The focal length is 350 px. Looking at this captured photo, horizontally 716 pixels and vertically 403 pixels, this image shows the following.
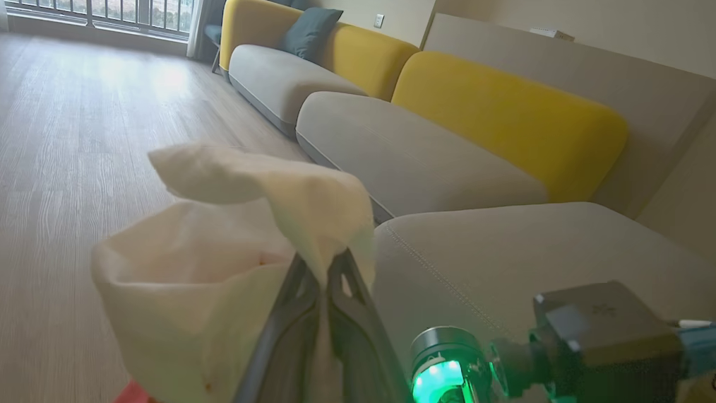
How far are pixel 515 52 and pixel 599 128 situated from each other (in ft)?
2.371

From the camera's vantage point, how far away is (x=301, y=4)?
310.9 cm

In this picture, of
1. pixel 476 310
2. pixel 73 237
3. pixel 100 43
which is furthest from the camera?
pixel 100 43

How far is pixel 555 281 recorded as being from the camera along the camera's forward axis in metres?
0.661

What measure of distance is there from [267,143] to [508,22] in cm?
188.3

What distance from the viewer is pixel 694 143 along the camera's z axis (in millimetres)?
1457

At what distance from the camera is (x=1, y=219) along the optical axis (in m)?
0.852

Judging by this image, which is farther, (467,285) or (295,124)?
(295,124)

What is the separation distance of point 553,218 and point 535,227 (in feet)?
0.489

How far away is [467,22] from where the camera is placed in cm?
209.0

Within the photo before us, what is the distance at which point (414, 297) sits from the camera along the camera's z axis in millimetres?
667

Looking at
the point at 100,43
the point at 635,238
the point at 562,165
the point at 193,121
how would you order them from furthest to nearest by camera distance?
the point at 100,43 → the point at 193,121 → the point at 562,165 → the point at 635,238

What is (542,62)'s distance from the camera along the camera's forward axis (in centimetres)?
176.9

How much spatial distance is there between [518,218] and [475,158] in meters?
0.489

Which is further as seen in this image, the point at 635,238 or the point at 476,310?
the point at 635,238

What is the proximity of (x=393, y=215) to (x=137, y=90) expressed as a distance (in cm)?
181.8

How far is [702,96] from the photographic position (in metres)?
1.330

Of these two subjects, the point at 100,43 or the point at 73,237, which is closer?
the point at 73,237

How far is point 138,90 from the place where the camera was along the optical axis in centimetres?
202.5

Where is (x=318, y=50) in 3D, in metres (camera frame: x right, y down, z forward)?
(-0.300, -1.109, 2.525)

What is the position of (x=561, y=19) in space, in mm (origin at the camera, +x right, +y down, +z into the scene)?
(1265, -1135, 2211)

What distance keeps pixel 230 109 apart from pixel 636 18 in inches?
94.03

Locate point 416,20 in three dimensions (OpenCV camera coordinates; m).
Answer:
(0.387, -1.209, 2.342)
